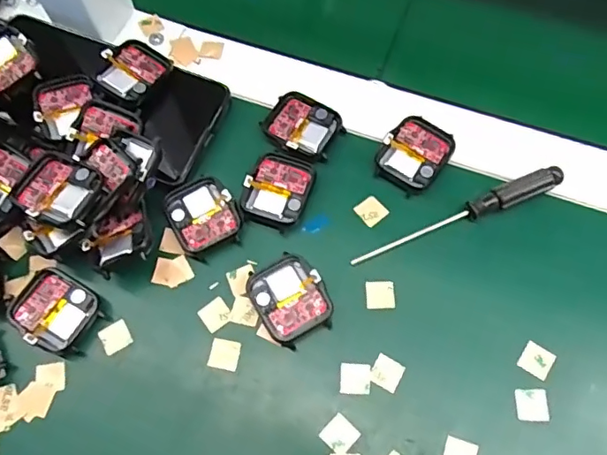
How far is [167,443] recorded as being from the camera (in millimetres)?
274

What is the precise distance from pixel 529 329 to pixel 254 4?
0.53m

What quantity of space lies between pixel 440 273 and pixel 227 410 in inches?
5.45

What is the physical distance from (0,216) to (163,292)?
10.0 centimetres

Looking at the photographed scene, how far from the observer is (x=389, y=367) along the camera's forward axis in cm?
28.3

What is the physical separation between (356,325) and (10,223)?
0.20 meters

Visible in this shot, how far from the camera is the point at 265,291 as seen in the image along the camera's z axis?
0.29 metres

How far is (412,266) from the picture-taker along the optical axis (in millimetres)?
305

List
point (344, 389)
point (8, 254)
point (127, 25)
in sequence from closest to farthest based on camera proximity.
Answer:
point (344, 389)
point (8, 254)
point (127, 25)

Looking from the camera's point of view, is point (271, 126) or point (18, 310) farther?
point (271, 126)

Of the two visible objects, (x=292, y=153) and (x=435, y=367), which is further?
(x=292, y=153)

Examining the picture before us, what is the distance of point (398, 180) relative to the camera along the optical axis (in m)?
0.32

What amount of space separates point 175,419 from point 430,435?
0.432 ft

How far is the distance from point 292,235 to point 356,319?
2.35 inches

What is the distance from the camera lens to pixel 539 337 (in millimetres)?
289

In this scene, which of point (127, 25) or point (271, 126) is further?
point (127, 25)

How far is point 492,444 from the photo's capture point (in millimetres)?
268

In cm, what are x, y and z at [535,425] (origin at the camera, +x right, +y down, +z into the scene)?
(11.8, 10.1, 27.1)

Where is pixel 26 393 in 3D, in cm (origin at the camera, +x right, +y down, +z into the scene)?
(-14.7, 8.8, 28.3)

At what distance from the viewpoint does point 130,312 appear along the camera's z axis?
30.3cm

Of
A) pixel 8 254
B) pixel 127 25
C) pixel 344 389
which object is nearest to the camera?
pixel 344 389

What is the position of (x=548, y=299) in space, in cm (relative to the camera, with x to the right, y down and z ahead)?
(13.5, 3.9, 29.6)

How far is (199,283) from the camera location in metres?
0.30
